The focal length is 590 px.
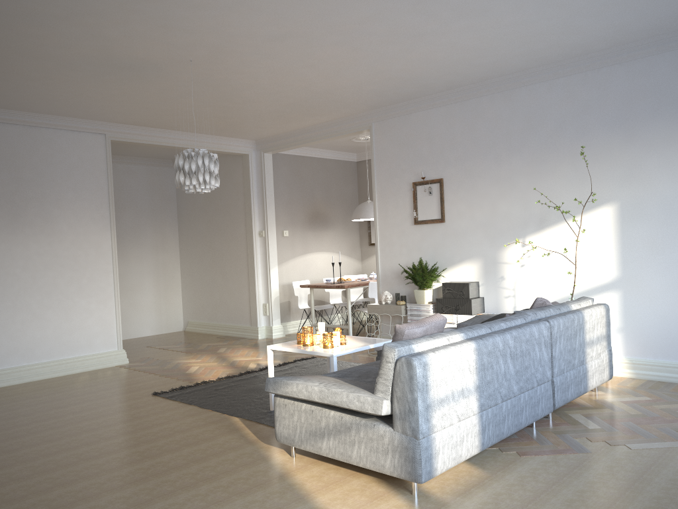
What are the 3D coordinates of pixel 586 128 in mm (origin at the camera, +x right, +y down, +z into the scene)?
(2189, -1189, 5182)

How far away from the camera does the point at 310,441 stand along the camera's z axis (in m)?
3.28

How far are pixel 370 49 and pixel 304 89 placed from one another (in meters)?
1.22

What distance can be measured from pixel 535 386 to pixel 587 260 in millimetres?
2049

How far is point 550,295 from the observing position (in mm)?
5491

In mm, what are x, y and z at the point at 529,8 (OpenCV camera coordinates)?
(1293, -1733, 3986)

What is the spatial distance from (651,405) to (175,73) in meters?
4.56

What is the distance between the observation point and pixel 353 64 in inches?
198

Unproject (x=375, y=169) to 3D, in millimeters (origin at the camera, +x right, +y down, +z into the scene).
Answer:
(422, -1104, 6868)

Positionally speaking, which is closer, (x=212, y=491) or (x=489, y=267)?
(x=212, y=491)

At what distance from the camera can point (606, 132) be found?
5.07m

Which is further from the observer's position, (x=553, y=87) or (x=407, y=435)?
(x=553, y=87)

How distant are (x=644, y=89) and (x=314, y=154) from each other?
519cm

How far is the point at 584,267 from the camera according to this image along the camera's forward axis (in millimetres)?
5258

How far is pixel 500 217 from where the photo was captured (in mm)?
5797

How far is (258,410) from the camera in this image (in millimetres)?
4531

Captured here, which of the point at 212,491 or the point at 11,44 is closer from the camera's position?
the point at 212,491

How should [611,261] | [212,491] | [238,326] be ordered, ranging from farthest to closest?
[238,326] > [611,261] > [212,491]

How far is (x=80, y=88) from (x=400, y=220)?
3.50 meters

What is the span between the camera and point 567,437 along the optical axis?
11.8 ft

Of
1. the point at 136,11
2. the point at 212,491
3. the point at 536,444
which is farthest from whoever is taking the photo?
the point at 136,11

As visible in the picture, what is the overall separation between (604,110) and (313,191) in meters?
4.89

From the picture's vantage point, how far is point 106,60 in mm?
4621
